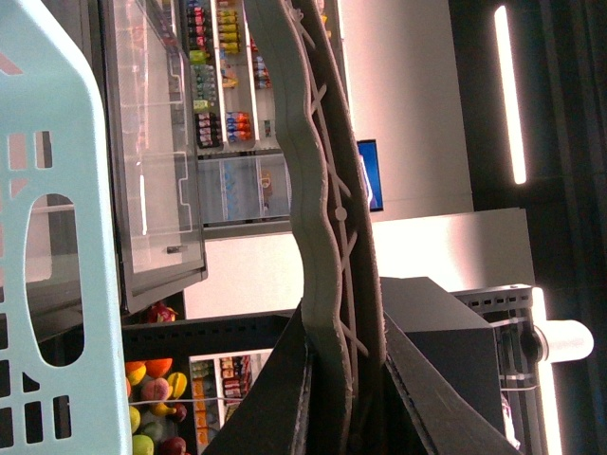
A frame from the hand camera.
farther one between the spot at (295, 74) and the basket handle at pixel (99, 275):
basket handle at pixel (99, 275)
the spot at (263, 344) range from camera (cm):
70.0
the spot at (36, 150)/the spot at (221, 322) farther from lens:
spot at (221, 322)
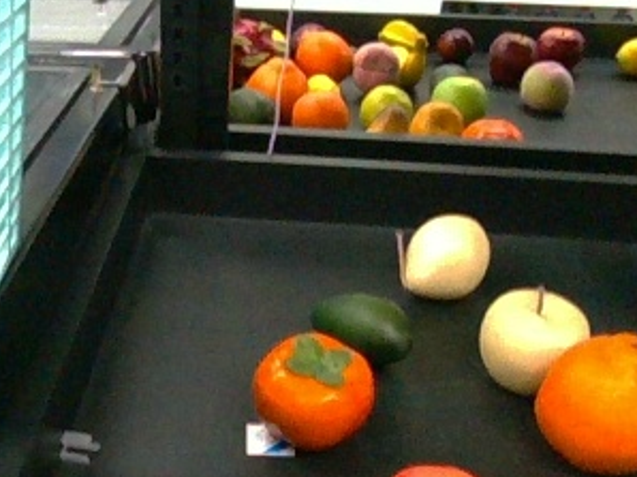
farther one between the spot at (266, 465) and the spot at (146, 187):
spot at (146, 187)
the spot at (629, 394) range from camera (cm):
61.6
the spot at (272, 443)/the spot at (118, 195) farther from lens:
spot at (118, 195)
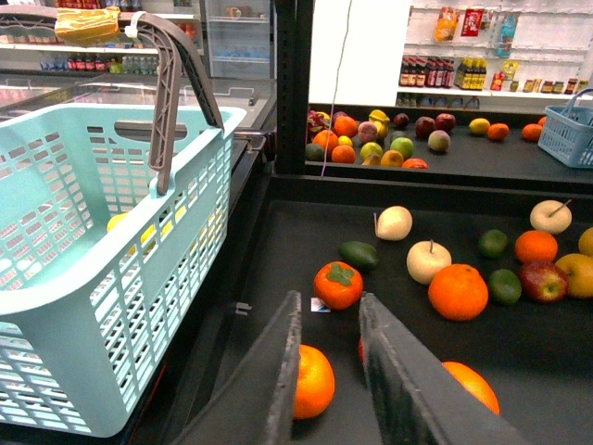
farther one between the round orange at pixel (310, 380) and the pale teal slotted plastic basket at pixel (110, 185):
pale teal slotted plastic basket
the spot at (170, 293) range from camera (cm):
36.0
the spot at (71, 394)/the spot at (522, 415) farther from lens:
spot at (522, 415)
